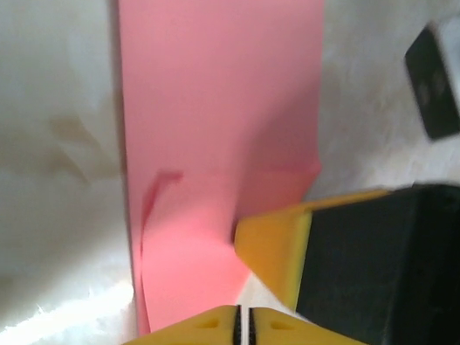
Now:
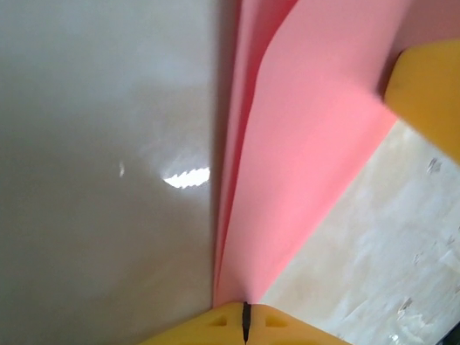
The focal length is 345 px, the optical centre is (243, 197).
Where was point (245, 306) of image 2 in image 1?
on the gripper
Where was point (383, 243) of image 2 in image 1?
hidden
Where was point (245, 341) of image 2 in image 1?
on the gripper
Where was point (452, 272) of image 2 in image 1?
out of view
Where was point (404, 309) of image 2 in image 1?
out of view
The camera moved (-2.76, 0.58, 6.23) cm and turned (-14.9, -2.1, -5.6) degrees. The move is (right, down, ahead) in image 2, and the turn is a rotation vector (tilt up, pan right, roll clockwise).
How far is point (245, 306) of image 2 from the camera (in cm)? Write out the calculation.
In image 1: it moves with the camera, so can't triangulate
Depth by eye ≈ 8.8 cm
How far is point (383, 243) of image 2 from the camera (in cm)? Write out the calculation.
In image 1: hidden, so can't triangulate
Depth by eye ≈ 13.5 cm
